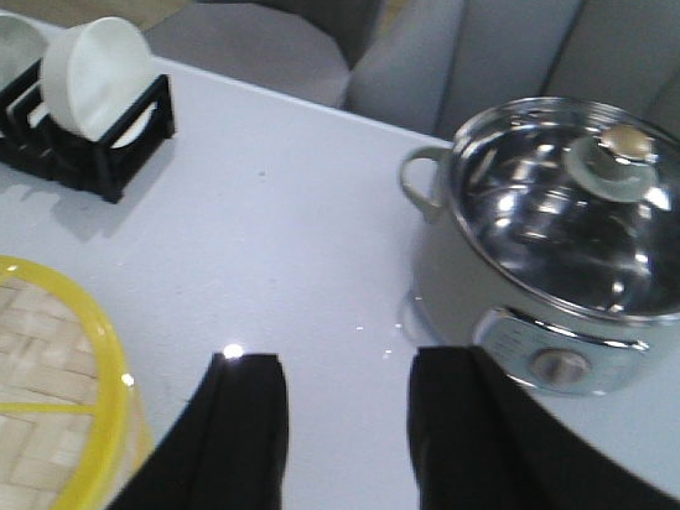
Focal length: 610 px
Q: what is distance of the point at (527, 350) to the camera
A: 45.8 centimetres from the camera.
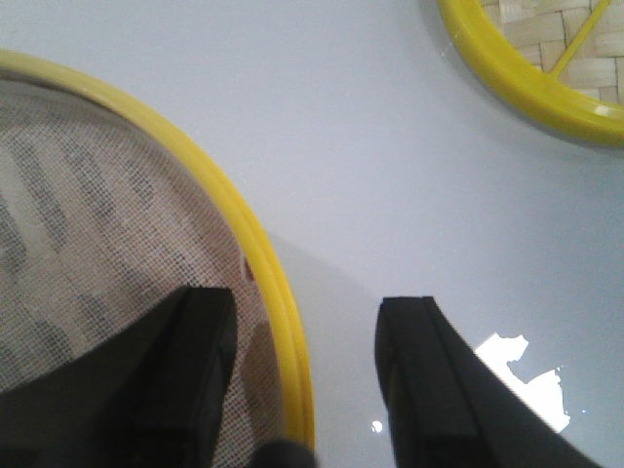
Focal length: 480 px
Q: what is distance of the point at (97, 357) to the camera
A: 8.1 centimetres from the camera.
